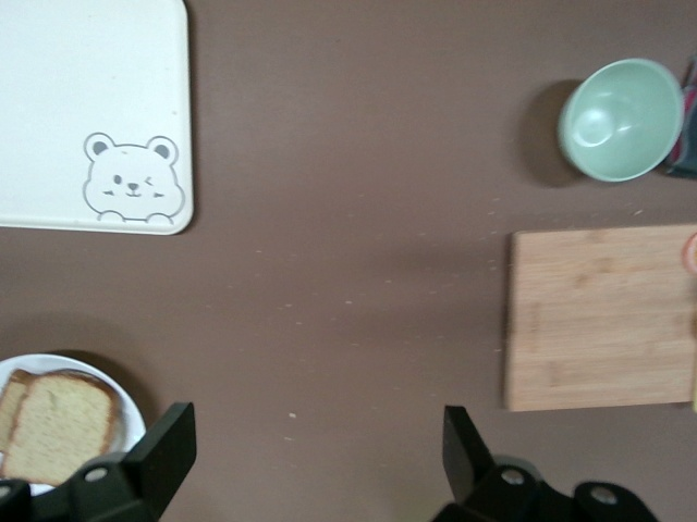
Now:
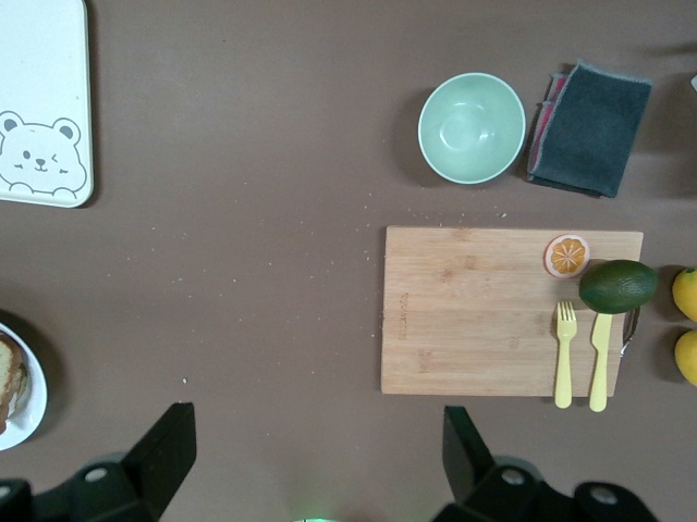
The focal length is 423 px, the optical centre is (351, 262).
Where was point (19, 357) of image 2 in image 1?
[117, 404]
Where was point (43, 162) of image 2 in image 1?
[135, 186]
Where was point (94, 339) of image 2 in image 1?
[191, 377]
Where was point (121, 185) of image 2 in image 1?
[222, 206]
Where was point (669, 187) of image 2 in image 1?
out of view
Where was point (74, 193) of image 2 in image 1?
[170, 218]
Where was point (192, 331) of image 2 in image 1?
[301, 360]
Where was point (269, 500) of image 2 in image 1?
out of view
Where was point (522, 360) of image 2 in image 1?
[659, 365]
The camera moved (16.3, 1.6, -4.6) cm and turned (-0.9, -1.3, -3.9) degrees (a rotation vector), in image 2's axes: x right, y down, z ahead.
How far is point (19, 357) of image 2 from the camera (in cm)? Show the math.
Match in image 1: (117, 404)
Lens distortion: small
Corrected for the turn = (117, 404) rotated by (0.9, 1.3, 3.9) degrees = (122, 379)
Parallax in x = 122 - 19 = 103 px
Pixels from centre = 122 - 351 = -229 px
Depth = (focal length * move right - pixels from centre * move ahead) / parallax = (423 * 16.3 - (-229) * (-4.6)) / 103 = (6894.9 - 1053.4) / 103 = 5841.5 / 103 = 56.7 cm
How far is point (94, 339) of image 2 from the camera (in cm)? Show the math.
Match in image 1: (191, 377)
Lens distortion: small
Corrected for the turn = (191, 377) rotated by (0.9, 1.3, 3.9) degrees = (195, 358)
Parallax in x = 195 - 94 = 101 px
Pixels from centre = 195 - 351 = -156 px
Depth = (focal length * move right - pixels from centre * move ahead) / parallax = (423 * 16.3 - (-156) * (-4.6)) / 101 = (6894.9 - 717.6) / 101 = 6177.3 / 101 = 61.2 cm
